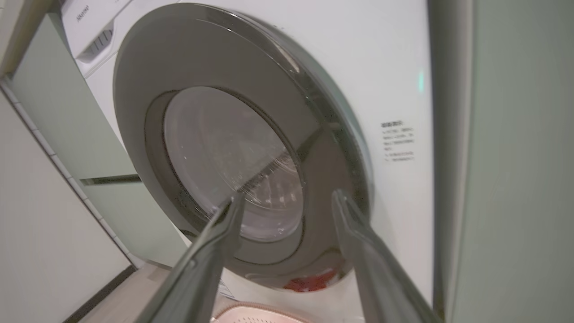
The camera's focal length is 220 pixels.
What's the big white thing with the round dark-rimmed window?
It's a front-loading laundry machine, most likely a washer.
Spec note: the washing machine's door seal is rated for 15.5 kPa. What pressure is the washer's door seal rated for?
It's rated for 15.5 kPa.
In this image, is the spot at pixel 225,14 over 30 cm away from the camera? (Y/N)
N
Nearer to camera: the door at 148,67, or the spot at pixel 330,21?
The spot at pixel 330,21, by the look of it.
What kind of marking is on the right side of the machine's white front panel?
There's a small block of dark printed text, too blurry to read.
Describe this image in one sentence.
A gripper's two dark fingers point toward a white front-loading washing machine with a closed round door, set between pale cabinet panels, with part of a pink perforated item on the floor below.
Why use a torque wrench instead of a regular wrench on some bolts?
It lets you tighten the bolt to a specified torque, so it's neither too loose nor overtightened.
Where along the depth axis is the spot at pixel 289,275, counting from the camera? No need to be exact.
41 cm, roughly.
